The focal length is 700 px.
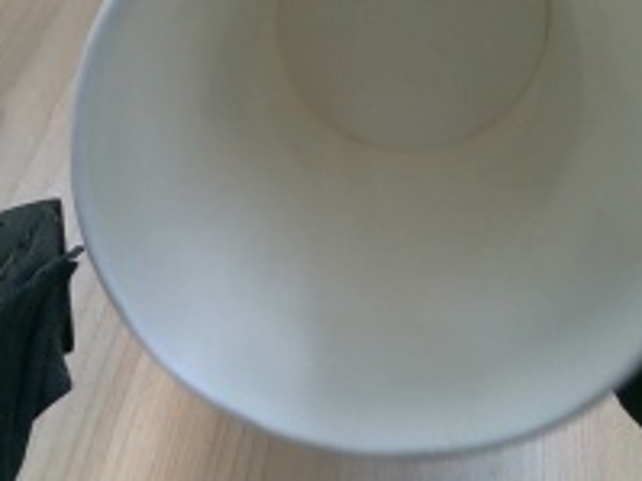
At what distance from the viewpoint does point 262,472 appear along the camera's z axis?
0.204 metres

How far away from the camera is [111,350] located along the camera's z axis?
0.684 ft

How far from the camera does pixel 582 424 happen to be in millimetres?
244

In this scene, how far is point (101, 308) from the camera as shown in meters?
0.214

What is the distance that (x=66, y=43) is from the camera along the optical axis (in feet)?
0.868

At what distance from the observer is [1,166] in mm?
229

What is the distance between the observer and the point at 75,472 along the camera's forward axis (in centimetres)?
18.8

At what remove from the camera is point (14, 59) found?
9.97 inches
